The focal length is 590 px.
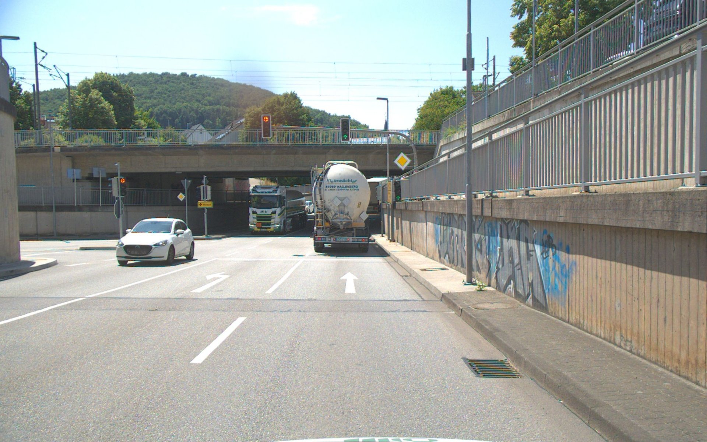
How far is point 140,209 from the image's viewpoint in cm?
4532

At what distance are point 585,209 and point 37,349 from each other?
671 cm

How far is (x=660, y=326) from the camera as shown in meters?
5.65

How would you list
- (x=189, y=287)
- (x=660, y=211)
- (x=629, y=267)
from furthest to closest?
(x=189, y=287) > (x=629, y=267) > (x=660, y=211)

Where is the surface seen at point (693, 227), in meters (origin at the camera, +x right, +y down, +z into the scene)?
(2.75, 0.08, 4.90)

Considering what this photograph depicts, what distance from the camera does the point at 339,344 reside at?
743 centimetres

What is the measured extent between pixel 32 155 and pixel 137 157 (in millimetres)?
7123

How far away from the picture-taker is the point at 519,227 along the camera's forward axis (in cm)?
1015

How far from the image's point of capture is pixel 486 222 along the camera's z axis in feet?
41.0

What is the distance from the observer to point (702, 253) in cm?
497

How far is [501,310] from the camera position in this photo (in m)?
9.08

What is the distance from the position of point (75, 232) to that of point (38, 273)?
28.6 meters

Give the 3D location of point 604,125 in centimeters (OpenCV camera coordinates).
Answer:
(288, -103, 698)

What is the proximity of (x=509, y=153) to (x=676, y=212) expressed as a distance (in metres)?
5.83

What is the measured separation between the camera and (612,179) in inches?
267

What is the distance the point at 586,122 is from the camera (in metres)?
7.38

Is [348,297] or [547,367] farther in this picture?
[348,297]

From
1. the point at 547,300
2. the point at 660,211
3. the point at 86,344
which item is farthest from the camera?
the point at 547,300

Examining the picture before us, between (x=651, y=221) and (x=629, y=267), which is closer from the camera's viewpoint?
(x=651, y=221)

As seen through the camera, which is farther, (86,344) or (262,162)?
(262,162)

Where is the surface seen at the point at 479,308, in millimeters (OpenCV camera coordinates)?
(1918, 1397, 9519)

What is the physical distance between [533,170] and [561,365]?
443 cm

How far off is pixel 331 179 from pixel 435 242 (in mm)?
6829
